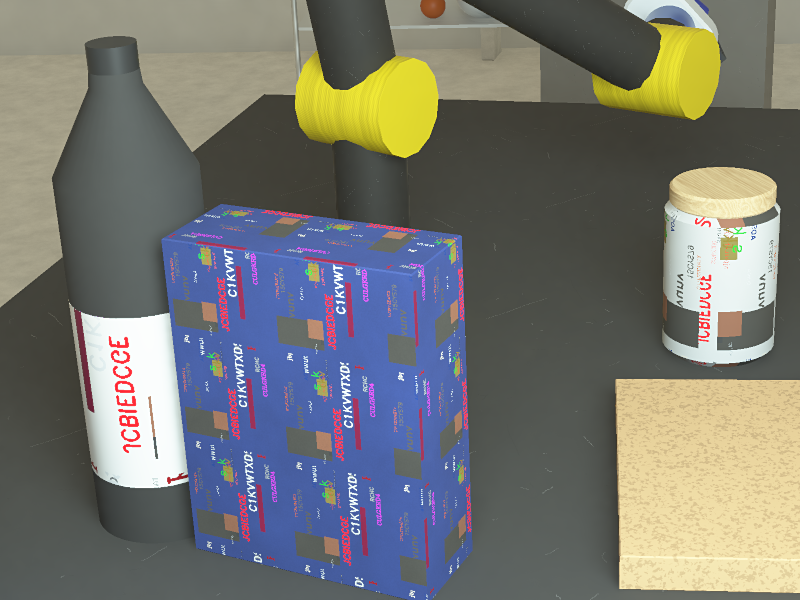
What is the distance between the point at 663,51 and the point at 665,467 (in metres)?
0.47

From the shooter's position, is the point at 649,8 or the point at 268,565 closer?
the point at 268,565

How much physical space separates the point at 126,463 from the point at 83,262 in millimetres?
133

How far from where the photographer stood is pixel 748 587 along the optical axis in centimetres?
91.8

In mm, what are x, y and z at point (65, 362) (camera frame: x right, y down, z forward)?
(-266, 50, 1260)

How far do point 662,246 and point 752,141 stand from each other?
32.9cm

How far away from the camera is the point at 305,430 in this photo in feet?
3.00

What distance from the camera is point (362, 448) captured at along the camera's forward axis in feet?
2.96

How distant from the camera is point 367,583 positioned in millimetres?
938

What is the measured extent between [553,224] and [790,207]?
228 millimetres

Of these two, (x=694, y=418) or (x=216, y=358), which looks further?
(x=694, y=418)

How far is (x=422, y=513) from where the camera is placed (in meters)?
0.90

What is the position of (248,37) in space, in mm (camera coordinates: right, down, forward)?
(-456, -789, 4766)

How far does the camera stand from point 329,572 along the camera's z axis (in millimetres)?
948

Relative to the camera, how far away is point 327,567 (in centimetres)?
94.7

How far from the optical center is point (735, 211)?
114.4cm

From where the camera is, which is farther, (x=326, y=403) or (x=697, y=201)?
(x=697, y=201)
